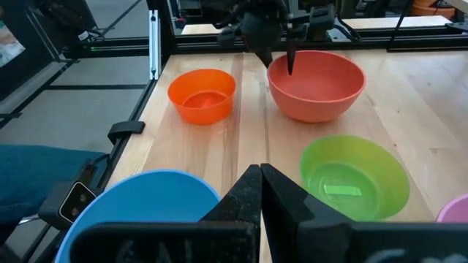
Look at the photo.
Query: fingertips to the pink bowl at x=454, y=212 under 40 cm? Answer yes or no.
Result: Yes
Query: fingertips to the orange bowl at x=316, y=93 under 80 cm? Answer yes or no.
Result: Yes
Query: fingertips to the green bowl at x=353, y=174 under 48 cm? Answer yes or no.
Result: Yes
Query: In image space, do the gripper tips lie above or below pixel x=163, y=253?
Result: Above
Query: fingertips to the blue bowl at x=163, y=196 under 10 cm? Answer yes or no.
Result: No
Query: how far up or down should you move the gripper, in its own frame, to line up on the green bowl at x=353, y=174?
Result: Down 10.6 cm
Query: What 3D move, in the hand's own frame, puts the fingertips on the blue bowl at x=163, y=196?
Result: Left 9.0 cm, down 10.2 cm, forward 12.4 cm
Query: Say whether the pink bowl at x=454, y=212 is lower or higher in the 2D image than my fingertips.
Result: Lower
